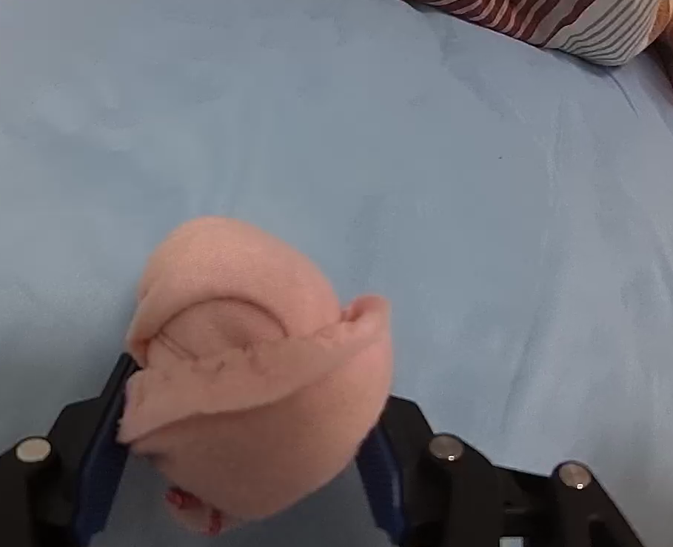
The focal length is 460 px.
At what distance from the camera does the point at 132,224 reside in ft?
0.526

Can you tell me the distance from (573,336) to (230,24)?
262 millimetres

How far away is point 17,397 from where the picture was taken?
0.380ft

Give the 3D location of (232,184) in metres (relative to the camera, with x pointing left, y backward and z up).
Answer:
(0.042, -0.181, 0.036)

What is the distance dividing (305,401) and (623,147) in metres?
0.319

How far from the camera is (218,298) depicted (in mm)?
88

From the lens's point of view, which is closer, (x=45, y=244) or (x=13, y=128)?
(x=45, y=244)

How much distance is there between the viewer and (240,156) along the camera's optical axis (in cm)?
19.0

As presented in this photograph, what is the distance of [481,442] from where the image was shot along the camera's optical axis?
0.143 meters

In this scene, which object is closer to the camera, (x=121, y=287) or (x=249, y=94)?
(x=121, y=287)

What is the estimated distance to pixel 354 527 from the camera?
0.121 metres

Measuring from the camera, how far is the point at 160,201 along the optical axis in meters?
0.169

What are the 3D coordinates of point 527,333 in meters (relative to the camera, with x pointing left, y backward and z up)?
(-0.078, -0.171, -0.024)

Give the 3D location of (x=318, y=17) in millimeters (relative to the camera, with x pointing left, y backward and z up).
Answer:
(5, -279, 175)

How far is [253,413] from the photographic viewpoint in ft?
0.240

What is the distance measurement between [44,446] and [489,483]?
0.084 meters

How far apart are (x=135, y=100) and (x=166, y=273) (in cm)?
15.0

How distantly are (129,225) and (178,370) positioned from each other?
0.098 meters

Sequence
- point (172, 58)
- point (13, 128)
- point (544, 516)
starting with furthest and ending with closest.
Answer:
point (172, 58), point (13, 128), point (544, 516)

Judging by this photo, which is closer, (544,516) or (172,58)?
(544,516)

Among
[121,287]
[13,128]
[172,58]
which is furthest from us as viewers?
[172,58]

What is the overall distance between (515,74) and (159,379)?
316 millimetres

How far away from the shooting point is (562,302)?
0.184 m
